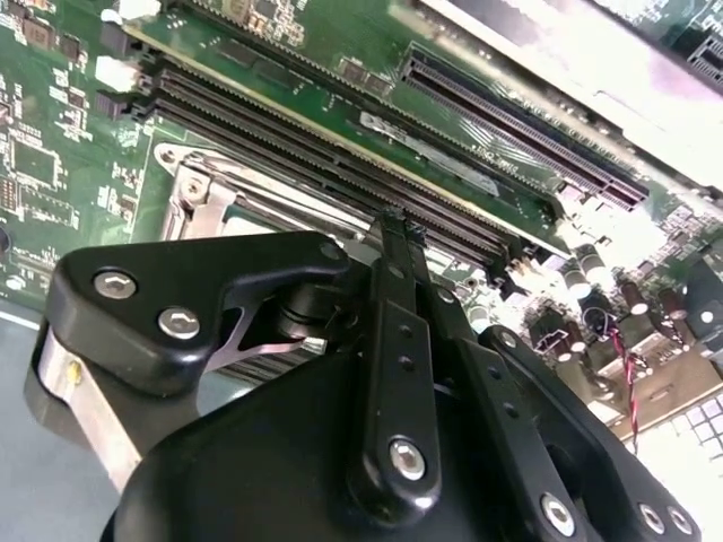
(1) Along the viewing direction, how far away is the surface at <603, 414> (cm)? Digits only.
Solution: 18.8
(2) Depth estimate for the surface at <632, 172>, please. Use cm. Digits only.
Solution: 14.7
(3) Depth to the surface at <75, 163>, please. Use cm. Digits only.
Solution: 16.4
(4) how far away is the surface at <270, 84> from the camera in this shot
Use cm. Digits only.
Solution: 11.5
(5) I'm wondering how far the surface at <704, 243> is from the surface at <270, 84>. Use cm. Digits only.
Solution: 16.3
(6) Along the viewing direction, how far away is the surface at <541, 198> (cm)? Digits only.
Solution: 15.2
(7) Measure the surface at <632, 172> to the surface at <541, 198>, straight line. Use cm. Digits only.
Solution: 3.0
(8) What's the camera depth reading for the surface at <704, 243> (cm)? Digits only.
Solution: 16.4
